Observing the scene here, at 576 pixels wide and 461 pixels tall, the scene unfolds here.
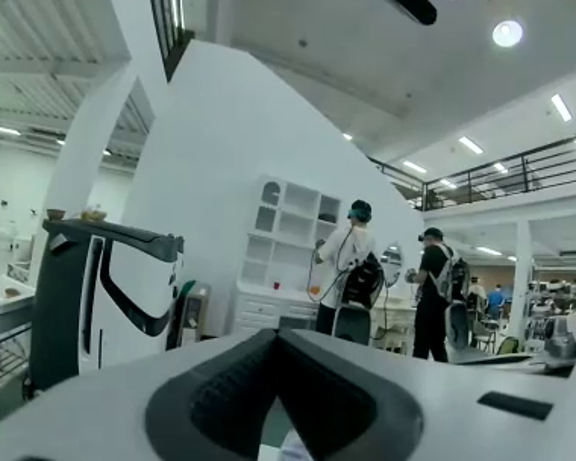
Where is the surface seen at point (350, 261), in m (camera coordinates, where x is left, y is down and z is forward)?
(-0.486, 0.242, 1.743)

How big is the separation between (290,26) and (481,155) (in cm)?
680.8

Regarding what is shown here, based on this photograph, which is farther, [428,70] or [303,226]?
[428,70]

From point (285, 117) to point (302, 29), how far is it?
11.164 feet

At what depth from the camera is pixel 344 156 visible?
2845 millimetres

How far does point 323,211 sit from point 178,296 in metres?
1.76

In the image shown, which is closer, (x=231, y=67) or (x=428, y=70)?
(x=231, y=67)

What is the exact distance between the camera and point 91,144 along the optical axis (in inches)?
47.70

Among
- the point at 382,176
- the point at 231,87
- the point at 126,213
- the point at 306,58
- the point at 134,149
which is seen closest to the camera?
the point at 126,213

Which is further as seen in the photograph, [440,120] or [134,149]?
[440,120]

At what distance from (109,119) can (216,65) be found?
1753 millimetres

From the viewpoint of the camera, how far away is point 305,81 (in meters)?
5.65

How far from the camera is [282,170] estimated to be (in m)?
2.57

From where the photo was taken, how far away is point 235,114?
2461 millimetres

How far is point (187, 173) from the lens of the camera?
227.4 cm

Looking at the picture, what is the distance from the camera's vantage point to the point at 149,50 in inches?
59.79

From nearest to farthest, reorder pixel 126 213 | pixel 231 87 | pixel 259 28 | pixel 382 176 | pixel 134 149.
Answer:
pixel 126 213 < pixel 231 87 < pixel 382 176 < pixel 134 149 < pixel 259 28

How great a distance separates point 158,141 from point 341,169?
87.35 inches

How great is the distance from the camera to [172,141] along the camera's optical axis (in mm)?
2247

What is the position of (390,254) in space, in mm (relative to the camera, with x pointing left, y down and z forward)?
(-1389, 326, 2989)

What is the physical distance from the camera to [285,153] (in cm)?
259.5

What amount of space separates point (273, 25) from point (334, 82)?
2.21 meters

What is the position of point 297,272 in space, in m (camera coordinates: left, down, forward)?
(-0.111, 0.463, 2.519)
